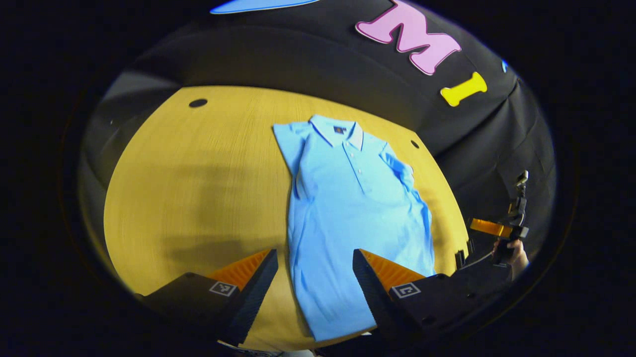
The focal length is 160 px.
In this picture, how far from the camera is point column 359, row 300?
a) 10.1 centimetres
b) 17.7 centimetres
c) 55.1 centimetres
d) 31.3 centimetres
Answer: b) 17.7 centimetres
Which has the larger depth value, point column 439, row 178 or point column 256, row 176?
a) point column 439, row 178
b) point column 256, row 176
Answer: a) point column 439, row 178
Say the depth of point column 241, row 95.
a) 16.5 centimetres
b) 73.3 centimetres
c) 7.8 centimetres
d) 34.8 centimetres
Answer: d) 34.8 centimetres
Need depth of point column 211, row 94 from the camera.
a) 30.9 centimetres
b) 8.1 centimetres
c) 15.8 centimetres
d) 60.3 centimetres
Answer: a) 30.9 centimetres
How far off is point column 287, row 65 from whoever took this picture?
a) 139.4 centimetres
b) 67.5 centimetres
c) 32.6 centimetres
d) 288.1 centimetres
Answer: c) 32.6 centimetres
